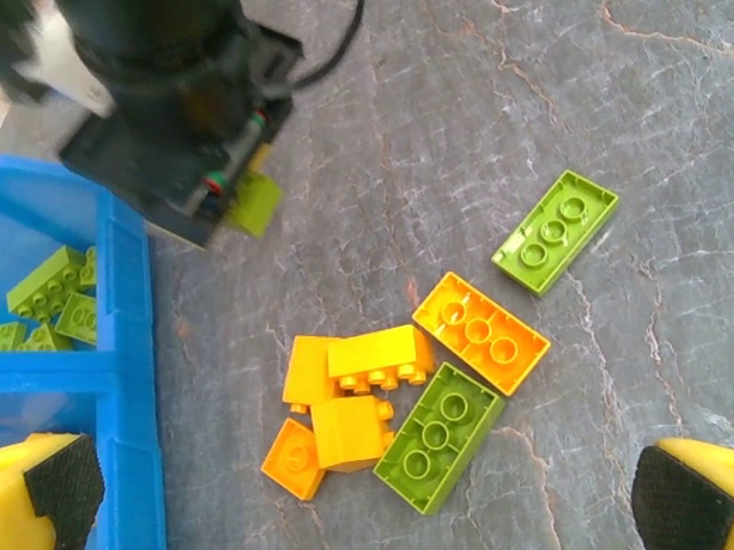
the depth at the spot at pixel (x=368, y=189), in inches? Around 14.2in.
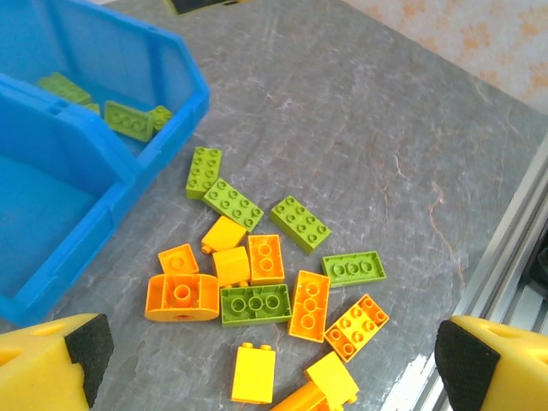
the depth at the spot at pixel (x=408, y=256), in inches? Around 15.3in.
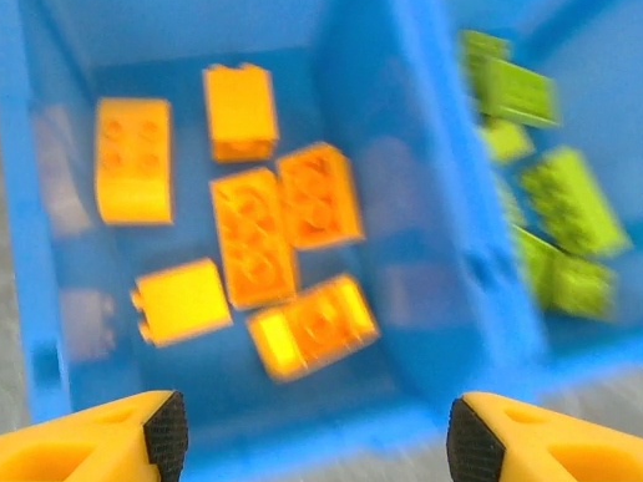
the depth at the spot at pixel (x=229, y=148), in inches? Around 10.0in.
